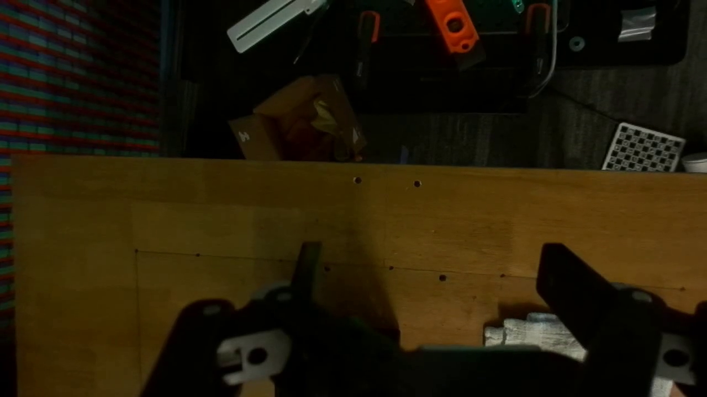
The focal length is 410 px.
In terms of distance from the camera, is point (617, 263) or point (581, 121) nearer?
point (617, 263)

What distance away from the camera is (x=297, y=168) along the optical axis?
57.2cm

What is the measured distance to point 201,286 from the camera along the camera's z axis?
614mm

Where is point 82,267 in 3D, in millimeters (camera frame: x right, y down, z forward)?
(-435, 107, 647)

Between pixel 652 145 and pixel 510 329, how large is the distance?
1022mm

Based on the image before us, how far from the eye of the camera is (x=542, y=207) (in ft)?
1.712

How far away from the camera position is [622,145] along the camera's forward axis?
4.032 ft

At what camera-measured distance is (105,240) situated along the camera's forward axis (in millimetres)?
635

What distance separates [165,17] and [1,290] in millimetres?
896

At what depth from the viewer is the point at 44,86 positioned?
3.011ft

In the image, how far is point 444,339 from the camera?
21.95 inches

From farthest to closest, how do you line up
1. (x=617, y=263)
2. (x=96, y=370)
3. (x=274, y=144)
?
(x=274, y=144), (x=96, y=370), (x=617, y=263)

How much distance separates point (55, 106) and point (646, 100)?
1594 mm

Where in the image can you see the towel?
(544, 334)

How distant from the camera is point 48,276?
25.97 inches

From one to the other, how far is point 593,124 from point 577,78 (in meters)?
0.149

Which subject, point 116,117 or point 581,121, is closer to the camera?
point 116,117

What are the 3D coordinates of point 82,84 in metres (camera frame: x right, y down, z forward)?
(-0.682, -0.293, 1.013)
